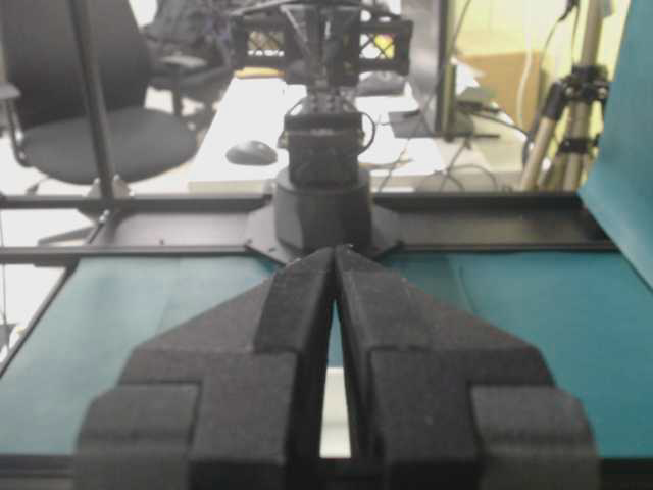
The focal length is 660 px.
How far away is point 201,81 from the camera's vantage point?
127.91 inches

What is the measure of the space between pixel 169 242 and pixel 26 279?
6.94 inches

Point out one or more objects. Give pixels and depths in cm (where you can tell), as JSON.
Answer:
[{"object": "dark computer mouse", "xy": [250, 154], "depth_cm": 130.0}, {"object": "black metal frame rail", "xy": [490, 231], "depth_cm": 88.7}, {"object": "upright teal cloth panel", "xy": [625, 132]}, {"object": "black swivel office chair", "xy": [135, 141], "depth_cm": 214.9}]

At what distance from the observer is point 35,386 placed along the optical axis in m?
0.605

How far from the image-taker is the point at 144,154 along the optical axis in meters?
2.040

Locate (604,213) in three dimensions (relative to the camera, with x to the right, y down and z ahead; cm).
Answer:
(37.0, -5.3, 87.0)

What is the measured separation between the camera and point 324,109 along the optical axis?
0.718 m

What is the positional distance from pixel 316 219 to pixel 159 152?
1416 millimetres

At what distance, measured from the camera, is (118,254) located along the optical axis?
2.698 ft

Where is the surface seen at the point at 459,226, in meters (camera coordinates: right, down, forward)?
(0.186, -0.038, 0.900)

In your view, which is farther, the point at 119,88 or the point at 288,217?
the point at 119,88

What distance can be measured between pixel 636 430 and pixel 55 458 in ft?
1.559

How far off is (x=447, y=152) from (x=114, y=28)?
1.558m

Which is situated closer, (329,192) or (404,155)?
(329,192)

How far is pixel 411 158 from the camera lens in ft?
4.227

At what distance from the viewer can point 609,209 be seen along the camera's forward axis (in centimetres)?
86.0

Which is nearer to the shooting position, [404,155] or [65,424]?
[65,424]

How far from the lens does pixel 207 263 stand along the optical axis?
2.638ft
